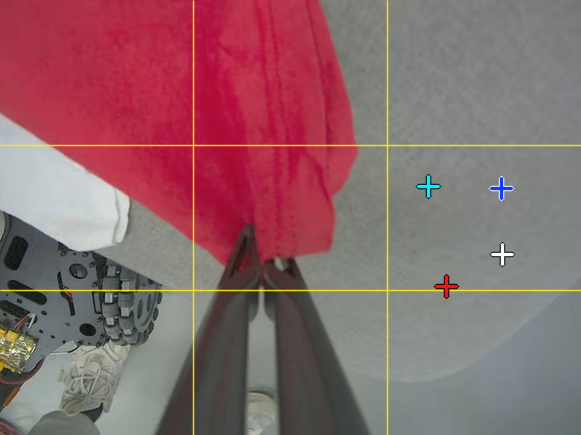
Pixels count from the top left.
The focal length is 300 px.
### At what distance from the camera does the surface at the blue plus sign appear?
18.8 cm

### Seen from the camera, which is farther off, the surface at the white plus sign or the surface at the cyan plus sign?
the surface at the white plus sign

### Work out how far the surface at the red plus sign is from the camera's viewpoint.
20.9 cm

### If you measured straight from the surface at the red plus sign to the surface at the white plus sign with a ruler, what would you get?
4.0 cm

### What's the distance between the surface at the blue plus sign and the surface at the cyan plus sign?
4.8 cm

